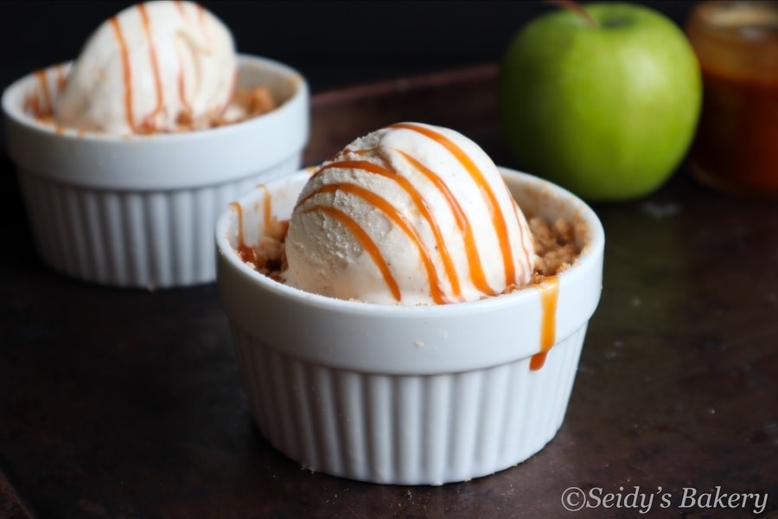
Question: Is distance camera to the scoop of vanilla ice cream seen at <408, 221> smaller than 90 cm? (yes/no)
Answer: yes

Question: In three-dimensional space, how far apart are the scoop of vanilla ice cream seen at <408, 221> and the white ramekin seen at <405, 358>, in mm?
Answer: 33

